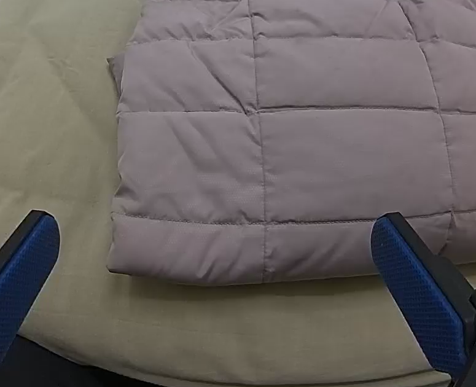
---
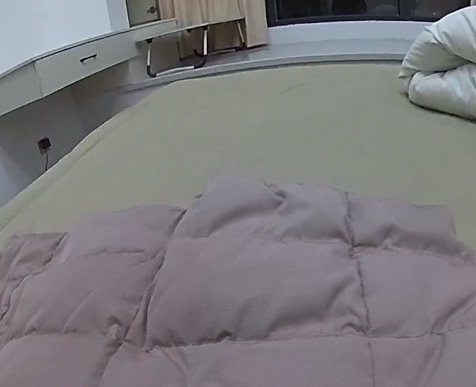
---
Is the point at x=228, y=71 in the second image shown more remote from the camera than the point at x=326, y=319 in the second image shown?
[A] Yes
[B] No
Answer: [A] Yes
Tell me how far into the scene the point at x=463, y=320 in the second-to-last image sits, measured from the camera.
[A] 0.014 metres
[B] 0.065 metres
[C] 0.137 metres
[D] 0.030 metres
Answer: [B] 0.065 metres
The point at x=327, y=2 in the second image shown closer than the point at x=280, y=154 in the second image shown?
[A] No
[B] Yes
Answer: [A] No
